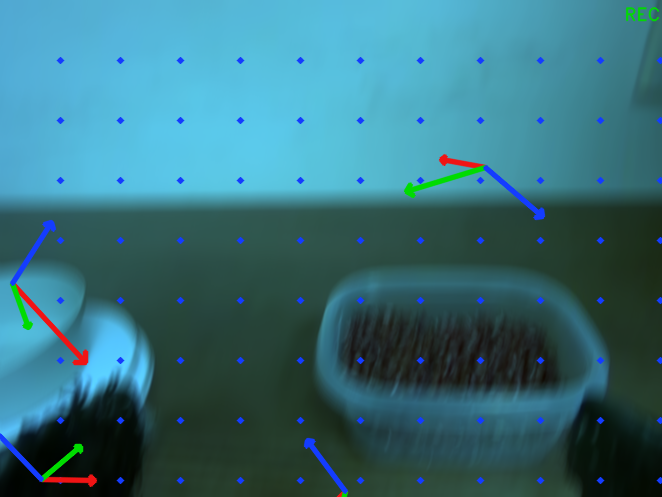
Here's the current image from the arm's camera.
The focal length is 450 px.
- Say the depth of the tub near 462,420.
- The camera is 218 millimetres from the tub near 462,420.
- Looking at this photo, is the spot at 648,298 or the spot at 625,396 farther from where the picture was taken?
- The spot at 648,298 is the farther one.
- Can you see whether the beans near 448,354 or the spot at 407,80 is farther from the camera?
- The spot at 407,80, I'd say.
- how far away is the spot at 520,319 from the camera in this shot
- Estimated at 303 millimetres.
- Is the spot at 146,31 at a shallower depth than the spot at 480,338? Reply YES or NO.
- NO.
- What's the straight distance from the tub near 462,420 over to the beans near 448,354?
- Roughly 64 millimetres.
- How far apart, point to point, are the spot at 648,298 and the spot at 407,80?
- I'd say 356 millimetres.
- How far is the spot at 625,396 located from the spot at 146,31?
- 613 millimetres or so.
